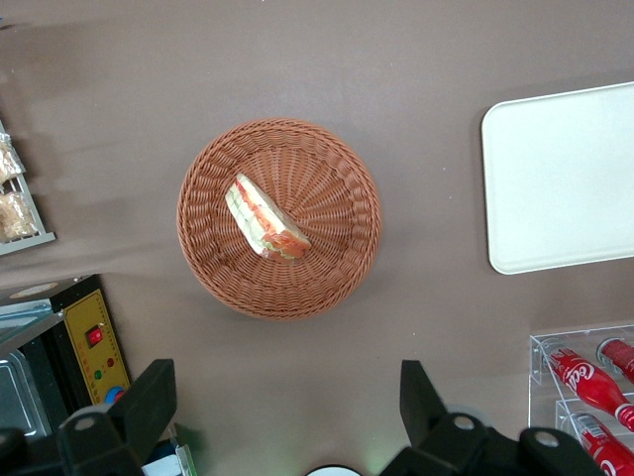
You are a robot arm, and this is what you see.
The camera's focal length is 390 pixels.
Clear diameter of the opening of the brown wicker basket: 10.8 in
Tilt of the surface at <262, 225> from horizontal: 47 deg
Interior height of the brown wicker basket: 1.7 in
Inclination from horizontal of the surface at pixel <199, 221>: 57 deg
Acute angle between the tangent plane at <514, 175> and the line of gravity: 90 deg
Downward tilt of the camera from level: 78 deg
